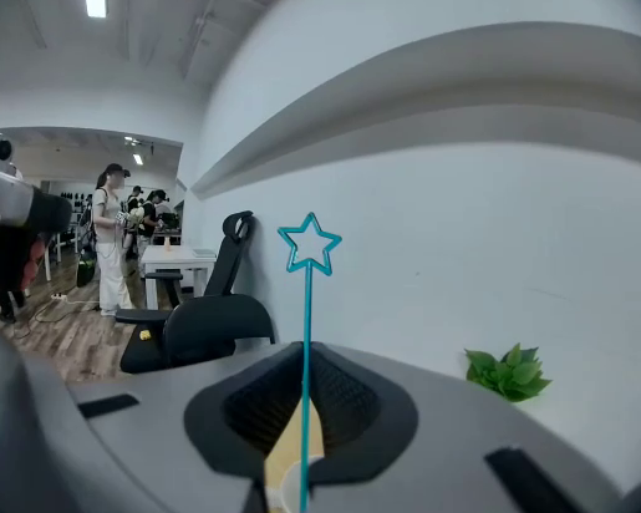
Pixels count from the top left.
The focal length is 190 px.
camera range to pixel (442, 147): 14 inches.
pixel (151, 340) z-depth: 29 inches.
Euclidean pixel (294, 213)–pixel (184, 237): 104 inches.
camera-to-pixel (347, 141) distance: 22 inches.
